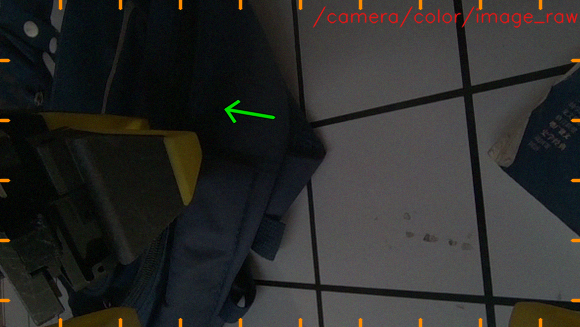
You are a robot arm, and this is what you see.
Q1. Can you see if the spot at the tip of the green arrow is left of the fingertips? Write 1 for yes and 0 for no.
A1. 1

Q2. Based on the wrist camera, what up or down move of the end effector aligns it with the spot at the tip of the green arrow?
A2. Up 1.1 cm.

